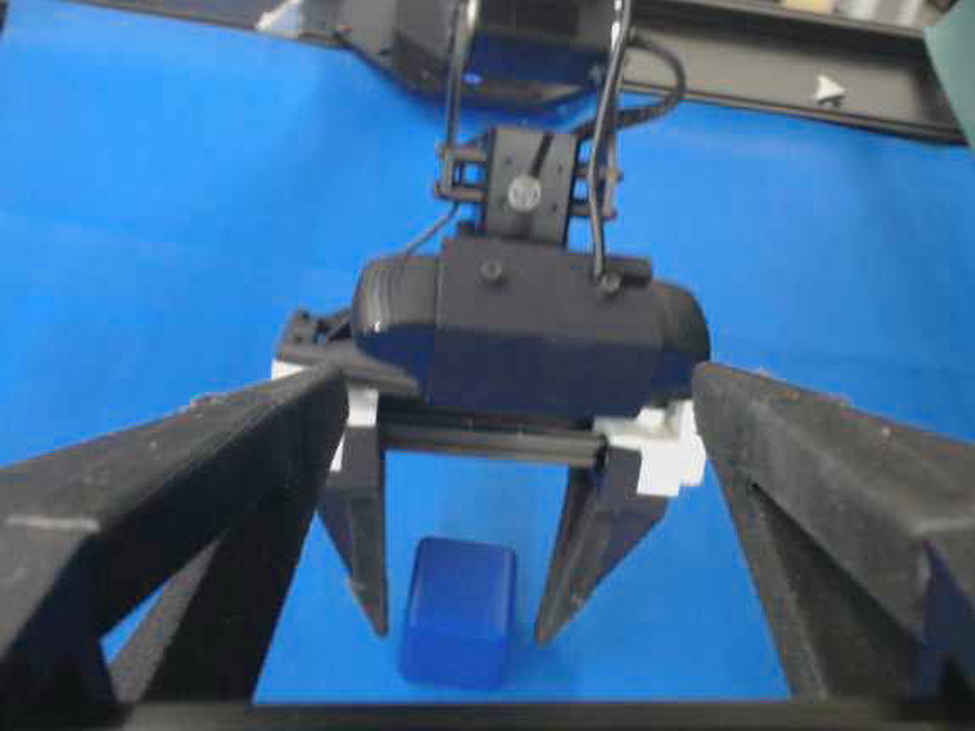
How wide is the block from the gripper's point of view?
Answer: Roughly 3.8 cm.
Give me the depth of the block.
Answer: Roughly 39.7 cm.
